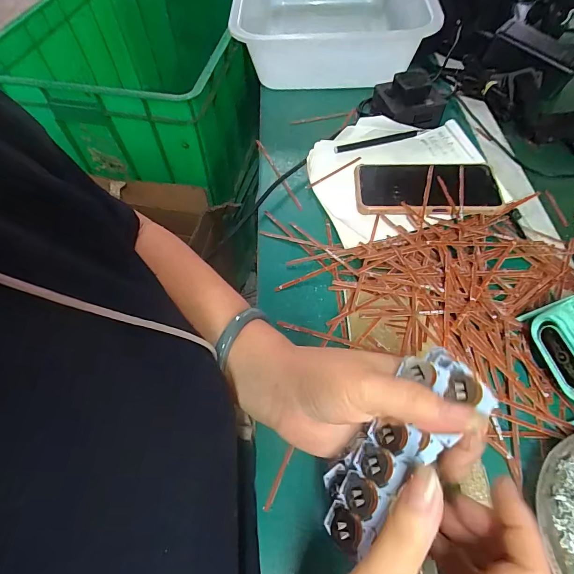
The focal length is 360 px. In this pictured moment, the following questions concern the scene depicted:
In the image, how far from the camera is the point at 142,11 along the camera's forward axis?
111.7 centimetres

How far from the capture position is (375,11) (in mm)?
727

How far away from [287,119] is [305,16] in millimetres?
327

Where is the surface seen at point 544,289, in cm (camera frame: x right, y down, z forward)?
(25.8, 0.2, 36.4)

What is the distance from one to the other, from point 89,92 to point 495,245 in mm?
720

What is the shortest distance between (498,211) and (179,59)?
114.5cm

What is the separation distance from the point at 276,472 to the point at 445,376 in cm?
16.3

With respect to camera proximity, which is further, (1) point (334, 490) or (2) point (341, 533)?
(1) point (334, 490)

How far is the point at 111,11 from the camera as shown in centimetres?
114.0

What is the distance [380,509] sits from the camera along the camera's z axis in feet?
0.61

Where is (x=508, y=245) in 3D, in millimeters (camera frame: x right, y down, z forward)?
(235, -44, 385)

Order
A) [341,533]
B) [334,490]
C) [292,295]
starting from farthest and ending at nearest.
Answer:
[292,295] > [334,490] > [341,533]

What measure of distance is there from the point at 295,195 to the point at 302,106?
0.664 ft

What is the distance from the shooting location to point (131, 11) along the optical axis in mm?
1130

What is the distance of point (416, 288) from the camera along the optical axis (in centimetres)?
35.2

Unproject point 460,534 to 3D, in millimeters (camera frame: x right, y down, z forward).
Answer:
(96, 137, 201)

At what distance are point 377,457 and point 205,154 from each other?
0.69 metres

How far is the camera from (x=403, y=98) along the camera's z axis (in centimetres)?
47.9

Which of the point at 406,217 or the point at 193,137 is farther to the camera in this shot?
the point at 193,137

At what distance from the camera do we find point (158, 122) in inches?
27.14

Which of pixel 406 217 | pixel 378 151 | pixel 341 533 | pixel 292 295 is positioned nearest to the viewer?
pixel 341 533

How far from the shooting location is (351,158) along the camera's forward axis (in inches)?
18.63
